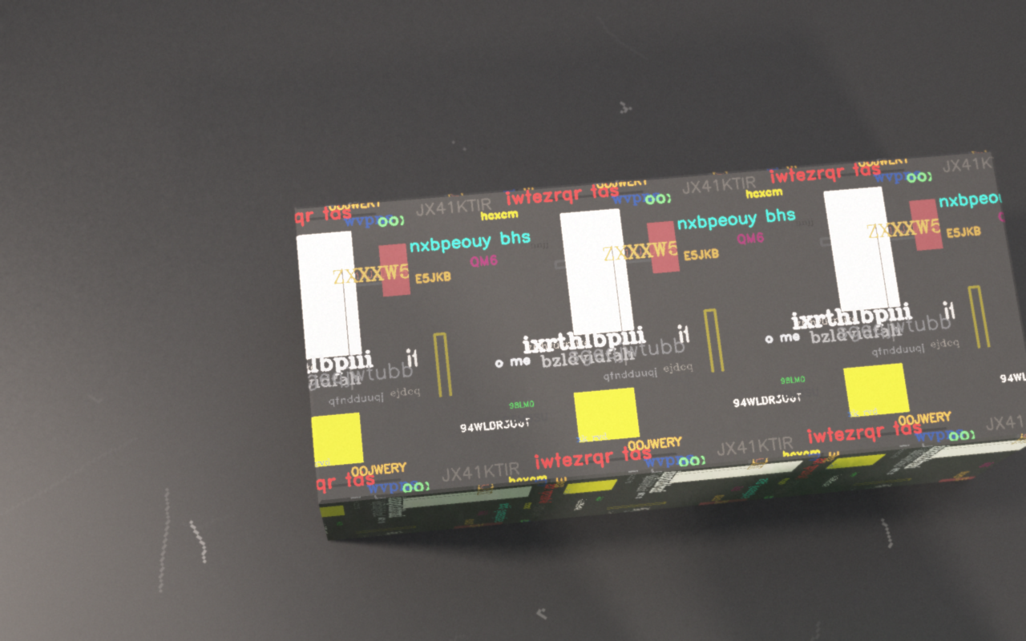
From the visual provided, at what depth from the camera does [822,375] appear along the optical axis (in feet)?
1.63

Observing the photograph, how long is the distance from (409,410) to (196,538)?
90 mm

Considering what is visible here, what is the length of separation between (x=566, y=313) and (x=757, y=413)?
0.05m

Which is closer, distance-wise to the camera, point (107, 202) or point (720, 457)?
point (720, 457)

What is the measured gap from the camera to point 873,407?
49.5 cm

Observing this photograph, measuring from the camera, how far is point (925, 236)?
1.665ft

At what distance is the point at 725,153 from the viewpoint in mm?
579

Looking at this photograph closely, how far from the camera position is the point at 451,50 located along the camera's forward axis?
583mm

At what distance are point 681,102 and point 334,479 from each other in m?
0.17

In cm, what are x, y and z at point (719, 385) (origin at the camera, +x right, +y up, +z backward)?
(5.2, -1.6, -49.4)

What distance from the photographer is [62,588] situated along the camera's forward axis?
1.760ft

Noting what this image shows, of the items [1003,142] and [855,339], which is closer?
[855,339]

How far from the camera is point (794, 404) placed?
1.621 ft

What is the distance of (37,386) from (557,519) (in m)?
0.15

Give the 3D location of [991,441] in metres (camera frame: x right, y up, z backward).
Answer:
(0.122, -0.031, -0.496)

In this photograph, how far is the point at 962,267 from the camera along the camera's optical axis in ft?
1.66

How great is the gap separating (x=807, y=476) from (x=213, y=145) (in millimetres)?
197

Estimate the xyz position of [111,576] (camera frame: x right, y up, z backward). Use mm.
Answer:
(-111, -71, -538)

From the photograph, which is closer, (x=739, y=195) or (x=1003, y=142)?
(x=739, y=195)

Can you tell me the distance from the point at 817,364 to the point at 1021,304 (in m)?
0.10

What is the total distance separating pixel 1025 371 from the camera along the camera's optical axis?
19.68 inches
